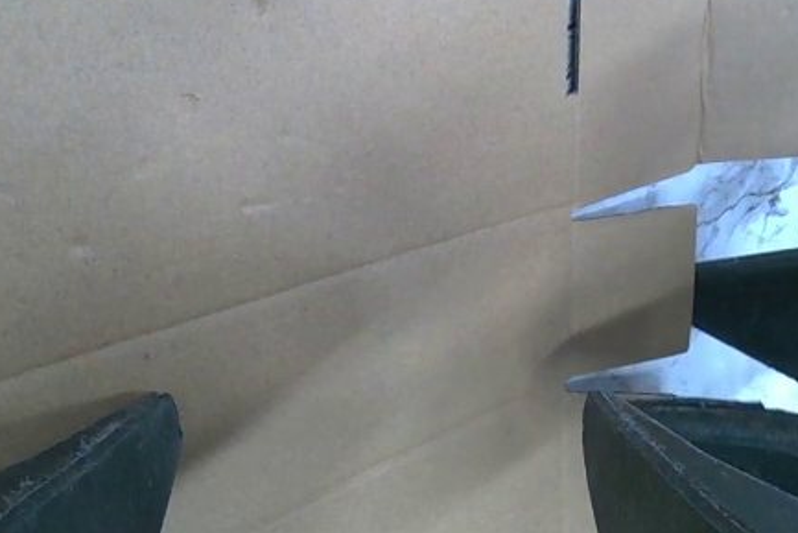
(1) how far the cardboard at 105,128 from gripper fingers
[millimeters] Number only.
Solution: 68
